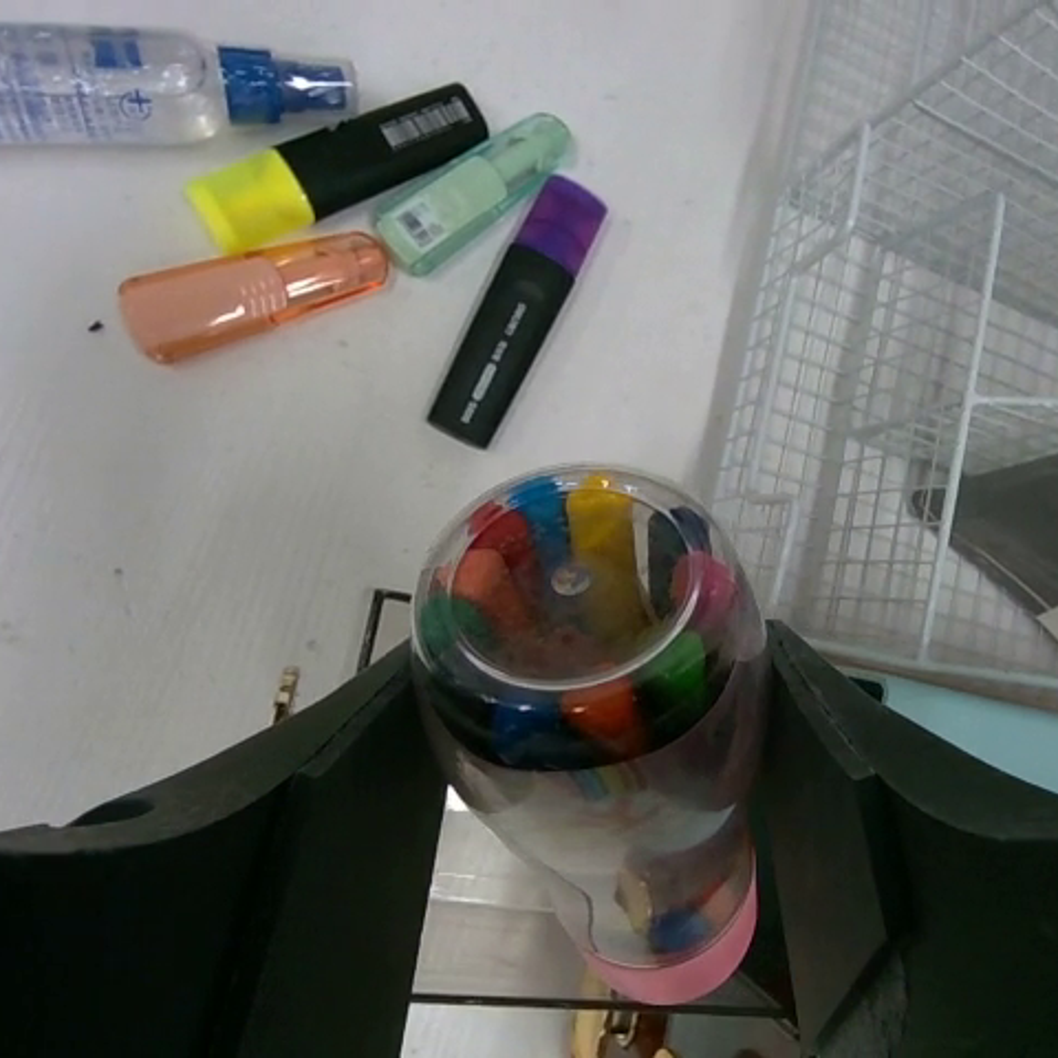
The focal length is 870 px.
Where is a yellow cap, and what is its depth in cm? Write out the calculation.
Location: (252, 199)
Opposite edges: (205, 221), (297, 183)
Size in pixels = sqrt((297 - 205)^2 + (221 - 183)^2) = 100 px
Physical size ≈ 3.2 cm
Depth = focal length * physical size / size in pixels = 870 * 3.2 / 100 = 27.8 cm
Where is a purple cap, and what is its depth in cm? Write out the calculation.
Location: (560, 225)
Opposite edges: (531, 206), (593, 239)
Size in pixels = sqrt((593 - 531)^2 + (239 - 206)^2) = 70 px
Physical size ≈ 2.5 cm
Depth = focal length * physical size / size in pixels = 870 * 2.5 / 70 = 31.1 cm
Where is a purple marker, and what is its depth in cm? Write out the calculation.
Location: (532, 285)
Opposite edges: (455, 437), (579, 189)
Size in pixels = sqrt((579 - 455)^2 + (437 - 189)^2) = 277 px
Physical size ≈ 10.4 cm
Depth = focal length * physical size / size in pixels = 870 * 10.4 / 277 = 32.7 cm
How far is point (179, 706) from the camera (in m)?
0.282
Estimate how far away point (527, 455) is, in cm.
32.7
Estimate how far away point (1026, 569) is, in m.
0.384
